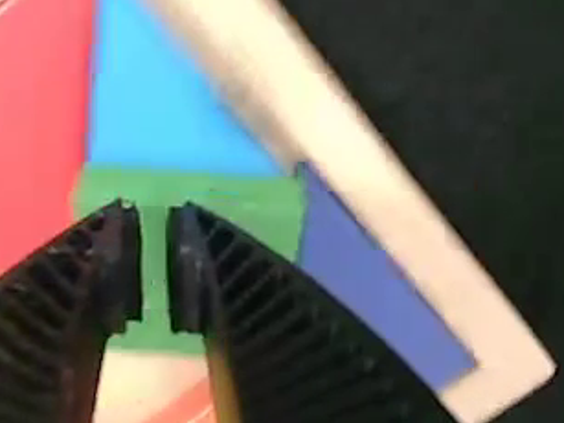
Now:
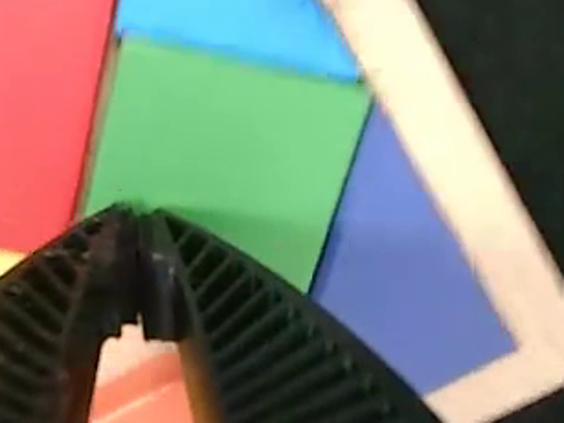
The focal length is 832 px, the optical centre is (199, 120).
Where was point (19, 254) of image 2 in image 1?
hidden
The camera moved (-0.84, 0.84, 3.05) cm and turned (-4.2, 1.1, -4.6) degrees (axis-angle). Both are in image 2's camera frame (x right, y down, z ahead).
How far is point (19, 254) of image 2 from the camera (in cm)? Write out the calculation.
In image 1: hidden, so can't triangulate
Depth by eye ≈ 12.1 cm
